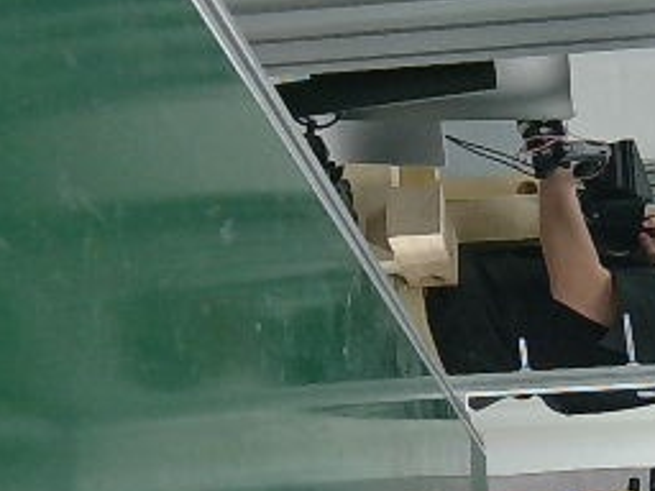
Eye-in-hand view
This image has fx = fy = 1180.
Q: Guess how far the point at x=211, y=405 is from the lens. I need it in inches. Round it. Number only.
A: 17
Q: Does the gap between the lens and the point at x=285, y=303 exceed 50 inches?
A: No
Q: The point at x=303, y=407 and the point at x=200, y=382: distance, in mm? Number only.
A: 186
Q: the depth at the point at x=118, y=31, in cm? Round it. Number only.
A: 37
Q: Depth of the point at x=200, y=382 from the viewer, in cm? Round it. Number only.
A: 42
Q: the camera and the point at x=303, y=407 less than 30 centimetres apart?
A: No
